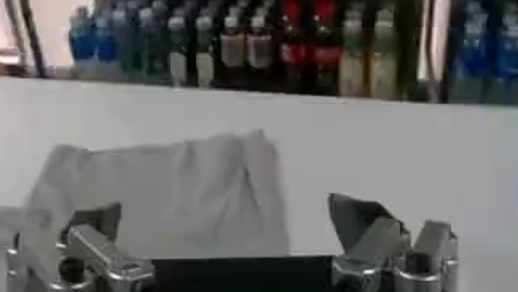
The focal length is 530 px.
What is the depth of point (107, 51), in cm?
141.0
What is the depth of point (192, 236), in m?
0.329
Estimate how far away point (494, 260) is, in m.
0.289
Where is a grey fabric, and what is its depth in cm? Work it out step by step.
Pixel: (193, 189)
Edges: (27, 208), (279, 193)
Apparent span = √((279 - 27)² + (208 - 193)²) = 252 px
Physical span ≈ 17.5 cm
Distance from the camera = focal length × physical span / apparent span = 530 × 17.5 / 252 = 36.8 cm
